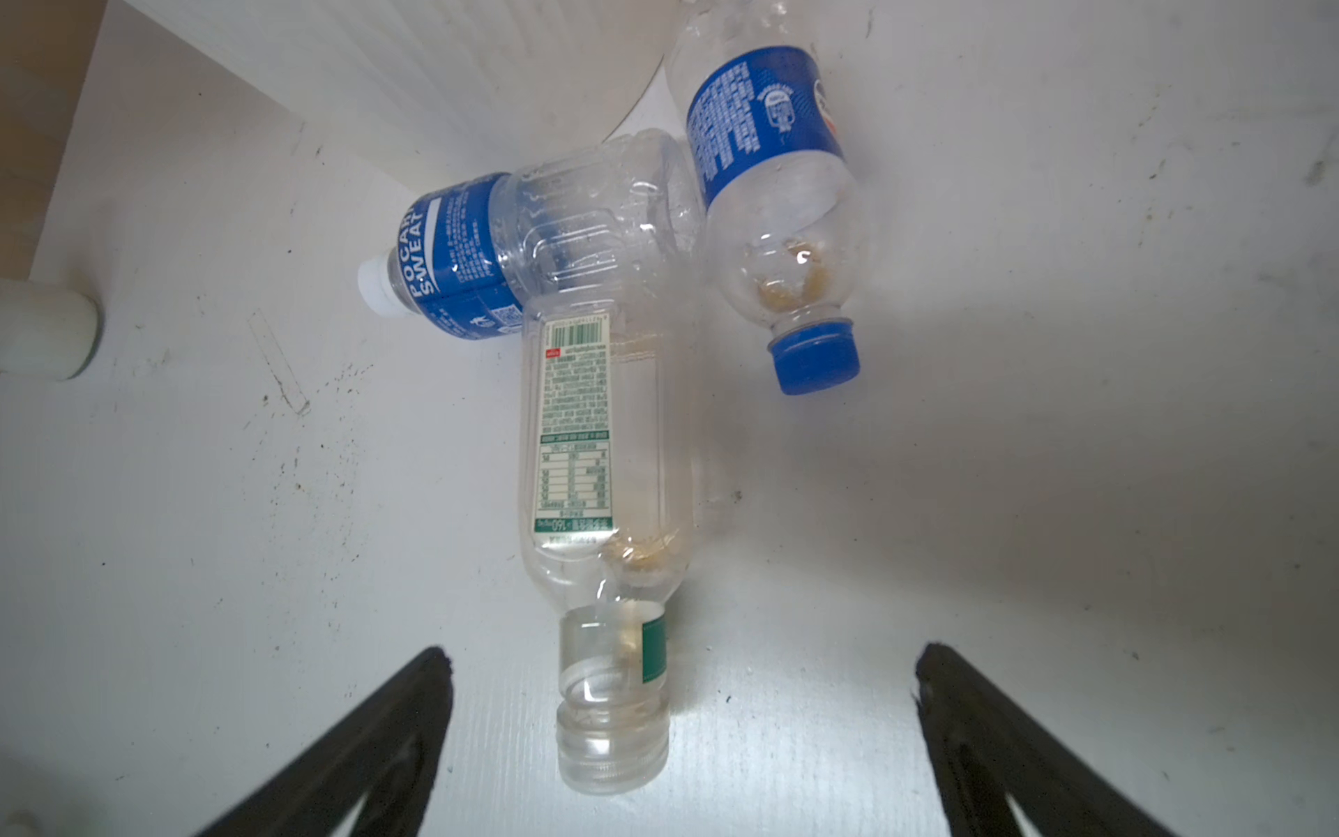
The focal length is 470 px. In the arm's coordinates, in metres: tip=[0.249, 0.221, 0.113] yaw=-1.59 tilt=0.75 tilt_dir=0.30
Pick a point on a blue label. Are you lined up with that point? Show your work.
Blue label: pixel (760, 109)
Where the gripper would land if it went straight down: (755, 604)
Offset right in the image ≈ 0.016 m
Offset up in the image ≈ 0.163 m
Image right, in the arm's axes = (cos(yaw), sin(yaw)) = (cos(-1.59), sin(-1.59)) = (-0.019, -1.000)
Image up, in the arm's axes = (-sin(yaw), cos(yaw)) = (1.000, -0.019)
Move = offset right * image right + offset up * image up = 0.016 * (-0.019, -1.000) + 0.163 * (1.000, -0.019) = (0.163, -0.019) m
Target = tip + move = (0.249, 0.221) + (0.163, -0.019) = (0.412, 0.202) m
Length of the move = sqrt(0.163^2 + (-0.019)^2) = 0.164 m
Lined up (within 0.02 m)? 0.164 >= 0.02, so no
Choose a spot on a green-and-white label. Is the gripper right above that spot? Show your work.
Green-and-white label: pixel (574, 492)
Where the gripper would land if it went straight down: (755, 604)
Offset right in the image ≈ -0.053 m
Offset up in the image ≈ 0.039 m
Image right, in the arm's axes = (cos(yaw), sin(yaw)) = (cos(-1.59), sin(-1.59)) = (-0.019, -1.000)
Image up, in the arm's axes = (-sin(yaw), cos(yaw)) = (1.000, -0.019)
Move = offset right * image right + offset up * image up = -0.053 * (-0.019, -1.000) + 0.039 * (1.000, -0.019) = (0.040, 0.052) m
Target = tip + move = (0.249, 0.221) + (0.040, 0.052) = (0.289, 0.273) m
Length of the move = sqrt(0.040^2 + 0.052^2) = 0.066 m
Lined up (within 0.02 m)? 0.066 >= 0.02, so no
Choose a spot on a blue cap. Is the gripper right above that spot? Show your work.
Blue cap: pixel (816, 356)
Where the gripper would land if it went straight down: (755, 604)
Offset right in the image ≈ 0.030 m
Offset up in the image ≈ 0.085 m
Image right, in the arm's axes = (cos(yaw), sin(yaw)) = (cos(-1.59), sin(-1.59)) = (-0.019, -1.000)
Image up, in the arm's axes = (-sin(yaw), cos(yaw)) = (1.000, -0.019)
Move = offset right * image right + offset up * image up = 0.030 * (-0.019, -1.000) + 0.085 * (1.000, -0.019) = (0.084, -0.032) m
Target = tip + move = (0.249, 0.221) + (0.084, -0.032) = (0.333, 0.189) m
Length of the move = sqrt(0.084^2 + (-0.032)^2) = 0.090 m
Lined up (within 0.02 m)? 0.090 >= 0.02, so no
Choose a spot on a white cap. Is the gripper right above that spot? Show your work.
White cap: pixel (374, 271)
Where the gripper would land if it went straight down: (755, 604)
Offset right in the image ≈ -0.170 m
Offset up in the image ≈ 0.139 m
Image right, in the arm's axes = (cos(yaw), sin(yaw)) = (cos(-1.59), sin(-1.59)) = (-0.019, -1.000)
Image up, in the arm's axes = (-sin(yaw), cos(yaw)) = (1.000, -0.019)
Move = offset right * image right + offset up * image up = -0.170 * (-0.019, -1.000) + 0.139 * (1.000, -0.019) = (0.142, 0.167) m
Target = tip + move = (0.249, 0.221) + (0.142, 0.167) = (0.391, 0.388) m
Length of the move = sqrt(0.142^2 + 0.167^2) = 0.219 m
Lined up (within 0.02 m)? 0.219 >= 0.02, so no
